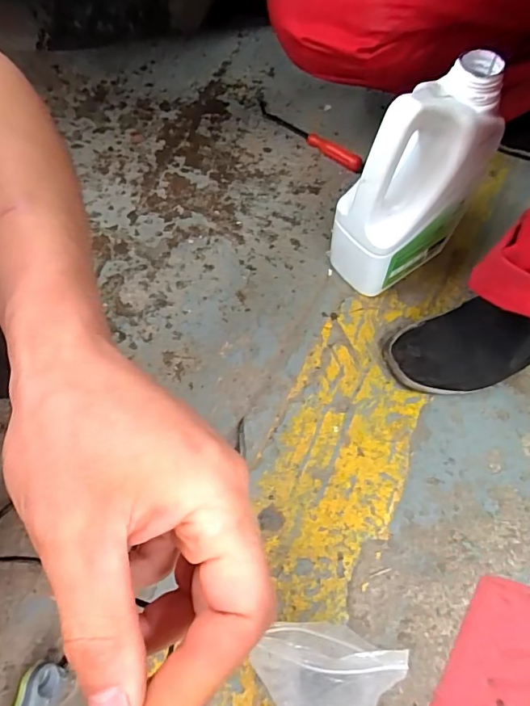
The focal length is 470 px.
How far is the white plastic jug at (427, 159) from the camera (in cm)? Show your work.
Edge pixels: (488, 50), (360, 294)
True span ≈ 30.7 cm
Span in pixels = √((488 − 360)² + (294 − 50)²) = 276 px
Depth = focal length × true span / span in pixels = 470 × 30.7 / 276 = 52.3 cm
